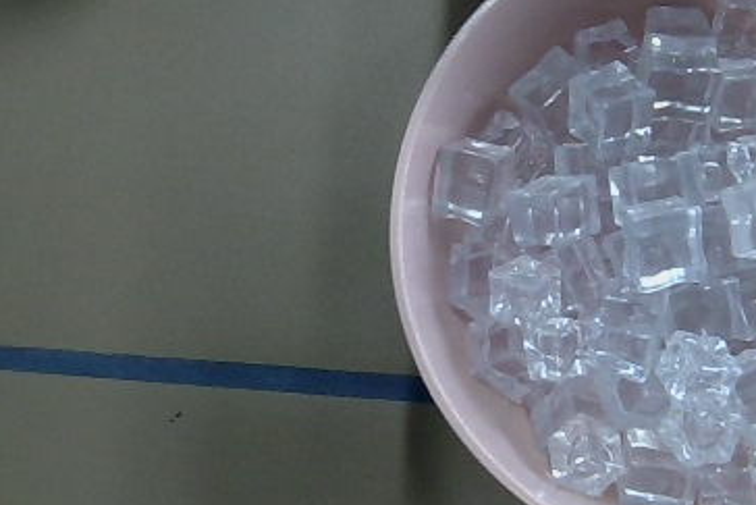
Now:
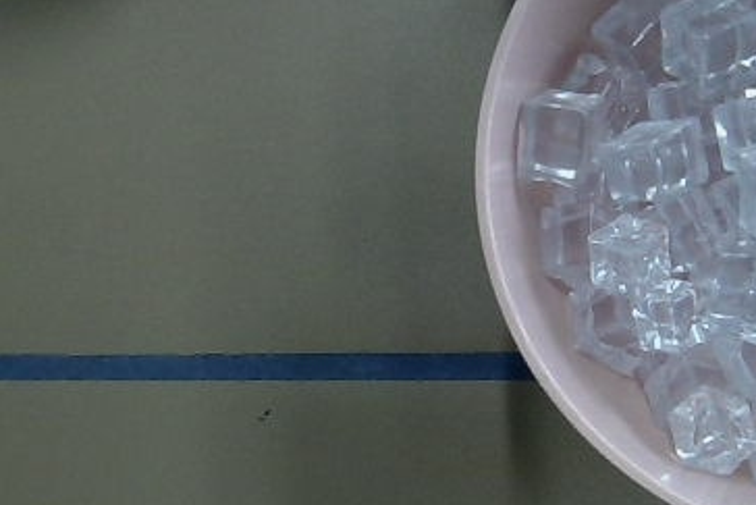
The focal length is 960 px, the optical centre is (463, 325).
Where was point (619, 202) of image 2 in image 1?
[522, 245]
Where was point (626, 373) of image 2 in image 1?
[515, 399]
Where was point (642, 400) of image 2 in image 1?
[528, 425]
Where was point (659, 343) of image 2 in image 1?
[545, 373]
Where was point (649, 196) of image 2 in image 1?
[547, 241]
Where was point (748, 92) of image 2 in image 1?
[641, 158]
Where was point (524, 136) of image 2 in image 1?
[440, 177]
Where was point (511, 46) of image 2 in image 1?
[434, 96]
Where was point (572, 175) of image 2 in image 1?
[480, 216]
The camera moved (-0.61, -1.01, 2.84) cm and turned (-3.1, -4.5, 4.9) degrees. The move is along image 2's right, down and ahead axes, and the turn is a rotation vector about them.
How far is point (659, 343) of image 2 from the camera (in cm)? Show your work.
Same point in image 1: (545, 373)
Lens distortion: small
Corrected for the turn = (545, 373) rotated by (3.1, 4.5, -4.9) degrees = (623, 311)
Shift in x = 623 - 659 = -36 px
Pixels from centre = 623 - 463 = 160 px
Depth = (focal length * move right - pixels from centre * move ahead) / shift = (960 * (-0.61) - 160 * 2.84) / (-36) = (-585.6 - 454.4) / (-36) = -1040 / (-36) = 28.9 cm
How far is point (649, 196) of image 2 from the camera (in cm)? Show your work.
Same point in image 1: (547, 241)
Lens distortion: small
Corrected for the turn = (547, 241) rotated by (3.1, 4.5, -4.9) degrees = (614, 177)
Shift in x = 614 - 649 = -35 px
Pixels from centre = 614 - 463 = 151 px
Depth = (focal length * move right - pixels from centre * move ahead) / shift = (960 * (-0.61) - 151 * 2.84) / (-35) = (-585.6 - 428.84) / (-35) = -1014.44 / (-35) = 29.0 cm
